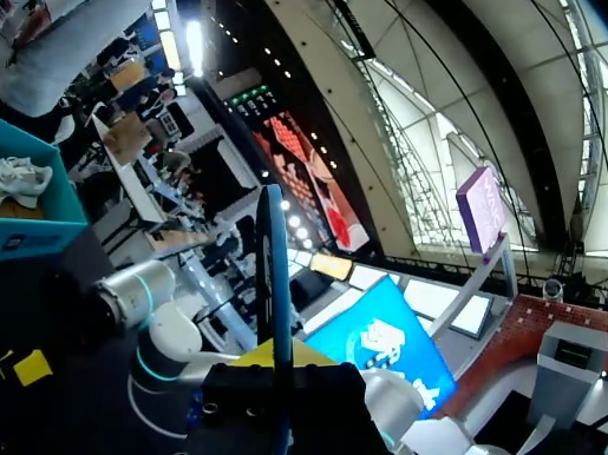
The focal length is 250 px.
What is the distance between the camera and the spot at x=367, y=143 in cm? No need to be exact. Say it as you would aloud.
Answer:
six hundred thirty centimetres
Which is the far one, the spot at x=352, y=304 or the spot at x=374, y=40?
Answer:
the spot at x=374, y=40
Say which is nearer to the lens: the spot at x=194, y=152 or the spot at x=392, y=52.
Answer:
the spot at x=392, y=52
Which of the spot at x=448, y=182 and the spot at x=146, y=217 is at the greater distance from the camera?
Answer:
the spot at x=448, y=182
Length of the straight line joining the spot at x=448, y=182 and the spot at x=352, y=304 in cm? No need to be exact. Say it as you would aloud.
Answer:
five hundred thirty-four centimetres
